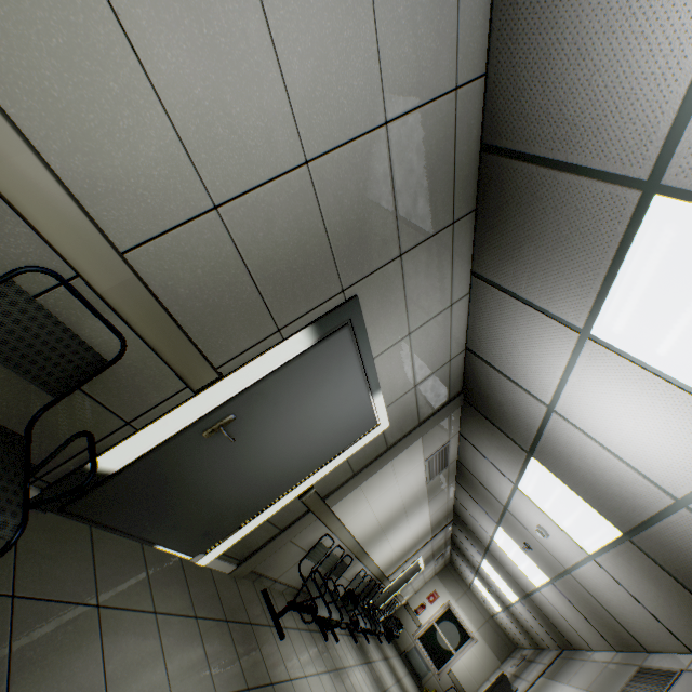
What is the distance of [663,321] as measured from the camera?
1863 mm

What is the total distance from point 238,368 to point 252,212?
93cm

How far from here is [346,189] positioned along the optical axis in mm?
1864

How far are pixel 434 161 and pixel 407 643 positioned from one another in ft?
50.2

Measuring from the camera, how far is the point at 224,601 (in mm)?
3135

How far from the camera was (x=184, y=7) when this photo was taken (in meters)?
1.15

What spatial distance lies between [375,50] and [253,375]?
1.80 meters

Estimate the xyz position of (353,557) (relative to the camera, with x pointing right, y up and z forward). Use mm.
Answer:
(118, -3539, 5793)

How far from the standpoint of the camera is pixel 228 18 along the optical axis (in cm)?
122

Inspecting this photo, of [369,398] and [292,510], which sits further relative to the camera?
[292,510]

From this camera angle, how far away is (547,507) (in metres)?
4.14

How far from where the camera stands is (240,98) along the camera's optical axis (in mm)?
1375

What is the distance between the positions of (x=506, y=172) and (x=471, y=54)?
65 cm

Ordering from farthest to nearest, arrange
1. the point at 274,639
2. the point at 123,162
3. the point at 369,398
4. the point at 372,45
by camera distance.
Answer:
the point at 274,639 → the point at 369,398 → the point at 372,45 → the point at 123,162

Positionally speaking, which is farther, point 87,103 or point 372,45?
point 372,45

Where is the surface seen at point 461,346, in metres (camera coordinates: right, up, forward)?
(1.22, -0.01, 3.66)

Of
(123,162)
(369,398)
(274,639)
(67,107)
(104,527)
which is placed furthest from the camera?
(274,639)

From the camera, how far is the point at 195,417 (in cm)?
216

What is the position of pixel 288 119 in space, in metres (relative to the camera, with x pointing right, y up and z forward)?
(-0.25, 0.99, 1.51)

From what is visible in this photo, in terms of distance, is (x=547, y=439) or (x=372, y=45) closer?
(x=372, y=45)

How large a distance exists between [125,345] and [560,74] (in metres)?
2.42

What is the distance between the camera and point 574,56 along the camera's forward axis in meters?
1.55

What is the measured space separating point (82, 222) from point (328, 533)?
172 inches
